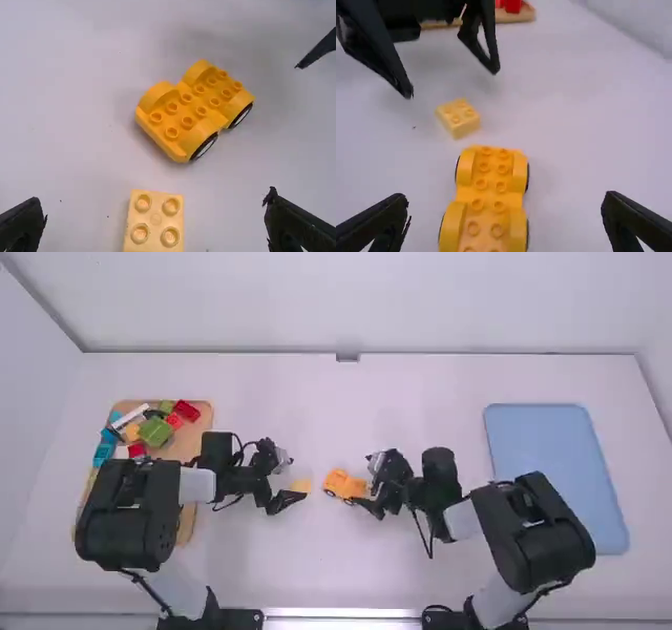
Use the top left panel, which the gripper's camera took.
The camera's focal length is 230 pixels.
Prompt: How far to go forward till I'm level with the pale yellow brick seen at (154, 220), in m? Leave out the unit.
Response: 0.020

